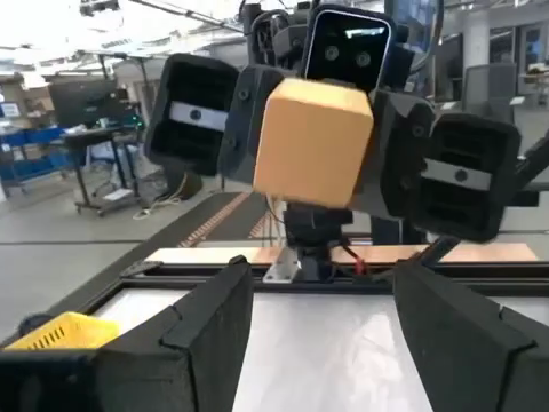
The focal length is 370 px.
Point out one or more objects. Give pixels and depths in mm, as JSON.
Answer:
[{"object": "cube", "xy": [311, 137], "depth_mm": 104}]

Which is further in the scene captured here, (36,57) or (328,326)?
(36,57)

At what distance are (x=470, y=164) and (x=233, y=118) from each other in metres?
0.123

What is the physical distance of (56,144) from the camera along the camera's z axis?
512.2 cm

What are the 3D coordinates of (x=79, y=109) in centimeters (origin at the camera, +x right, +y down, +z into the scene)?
(-218.9, -108.6, 425.1)

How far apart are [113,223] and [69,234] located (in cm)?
43.5

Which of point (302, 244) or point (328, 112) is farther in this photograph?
point (302, 244)

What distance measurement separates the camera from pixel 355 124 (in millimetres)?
101

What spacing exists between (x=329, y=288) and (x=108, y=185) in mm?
4777

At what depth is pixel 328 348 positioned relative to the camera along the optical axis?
46.0 centimetres

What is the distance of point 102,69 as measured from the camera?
477.2 centimetres

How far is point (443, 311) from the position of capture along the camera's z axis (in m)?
0.076

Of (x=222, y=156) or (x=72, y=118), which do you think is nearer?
(x=222, y=156)

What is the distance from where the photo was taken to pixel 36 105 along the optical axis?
4.952m

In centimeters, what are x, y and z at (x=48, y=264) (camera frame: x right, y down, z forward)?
(-187.3, 49.0, 313.7)

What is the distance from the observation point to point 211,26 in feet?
16.227

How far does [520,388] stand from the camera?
0.054 m

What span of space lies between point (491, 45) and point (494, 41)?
0.046 meters
